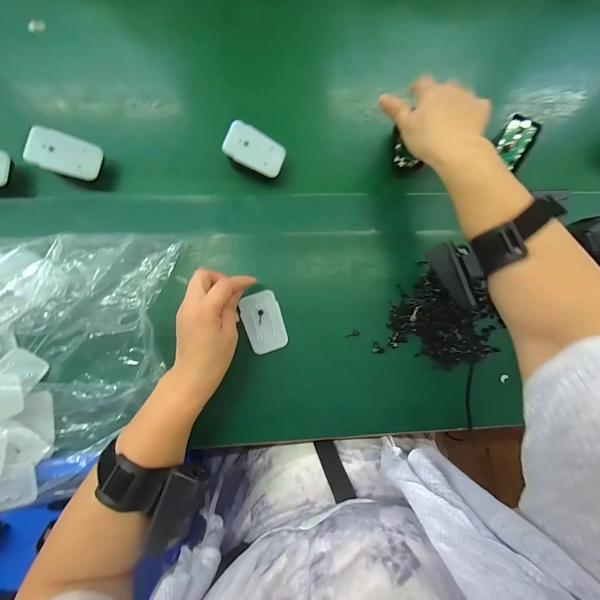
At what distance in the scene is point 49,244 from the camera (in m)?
0.293

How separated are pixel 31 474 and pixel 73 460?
3.5cm

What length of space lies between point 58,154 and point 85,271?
131mm

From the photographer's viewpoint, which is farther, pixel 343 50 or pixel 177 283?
pixel 343 50

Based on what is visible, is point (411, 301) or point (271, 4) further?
point (271, 4)

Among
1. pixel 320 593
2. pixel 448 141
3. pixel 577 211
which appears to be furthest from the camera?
pixel 577 211

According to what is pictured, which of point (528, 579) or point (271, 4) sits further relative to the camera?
point (271, 4)

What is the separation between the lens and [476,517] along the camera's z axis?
0.193 m

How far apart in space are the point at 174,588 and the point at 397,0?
2.970 ft

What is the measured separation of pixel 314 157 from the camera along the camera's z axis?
722 mm

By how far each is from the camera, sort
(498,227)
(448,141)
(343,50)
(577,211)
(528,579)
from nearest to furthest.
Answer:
(528,579) < (498,227) < (448,141) < (577,211) < (343,50)

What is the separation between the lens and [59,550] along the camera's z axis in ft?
0.694

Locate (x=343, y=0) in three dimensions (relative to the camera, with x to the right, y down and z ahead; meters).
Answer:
(0.085, -0.588, 0.531)

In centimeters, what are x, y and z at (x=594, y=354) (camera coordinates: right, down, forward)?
(20.4, 3.8, 18.7)

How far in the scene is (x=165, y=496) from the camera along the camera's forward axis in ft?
0.765

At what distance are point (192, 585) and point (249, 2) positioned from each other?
82.5cm

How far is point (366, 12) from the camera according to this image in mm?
542

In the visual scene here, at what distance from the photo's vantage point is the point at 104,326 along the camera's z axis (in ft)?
0.995

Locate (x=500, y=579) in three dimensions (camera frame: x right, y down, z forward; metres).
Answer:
(0.111, 0.155, 0.150)

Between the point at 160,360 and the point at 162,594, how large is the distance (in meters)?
0.189

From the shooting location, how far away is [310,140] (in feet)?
2.292

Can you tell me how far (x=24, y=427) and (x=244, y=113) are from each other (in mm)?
682

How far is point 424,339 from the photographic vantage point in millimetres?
332
